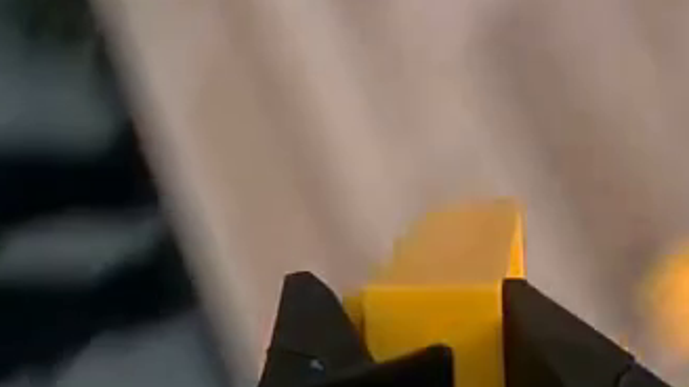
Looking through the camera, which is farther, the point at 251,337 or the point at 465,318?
the point at 251,337

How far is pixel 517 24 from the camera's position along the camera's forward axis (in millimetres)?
277

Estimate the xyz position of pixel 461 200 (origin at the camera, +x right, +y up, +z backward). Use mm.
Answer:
(52, -3, -296)

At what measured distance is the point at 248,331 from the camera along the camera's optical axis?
0.36 metres

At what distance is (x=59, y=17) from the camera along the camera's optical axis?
0.38m

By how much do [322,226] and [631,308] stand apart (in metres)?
0.15

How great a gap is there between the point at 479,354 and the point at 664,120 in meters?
0.19

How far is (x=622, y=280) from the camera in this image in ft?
0.86

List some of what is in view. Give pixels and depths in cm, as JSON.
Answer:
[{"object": "yellow brick", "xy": [448, 314], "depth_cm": 9.5}]

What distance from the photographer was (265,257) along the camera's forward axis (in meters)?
0.36

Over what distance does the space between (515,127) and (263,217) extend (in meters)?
0.14

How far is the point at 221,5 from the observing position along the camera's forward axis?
359 mm

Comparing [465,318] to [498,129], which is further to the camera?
[498,129]

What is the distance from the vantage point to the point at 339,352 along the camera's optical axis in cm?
8.1

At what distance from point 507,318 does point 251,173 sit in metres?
0.27

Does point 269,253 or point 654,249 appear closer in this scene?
point 654,249

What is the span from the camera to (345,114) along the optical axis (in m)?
0.33

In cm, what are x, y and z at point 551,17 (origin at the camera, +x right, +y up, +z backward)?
(8.5, 7.2, -26.9)
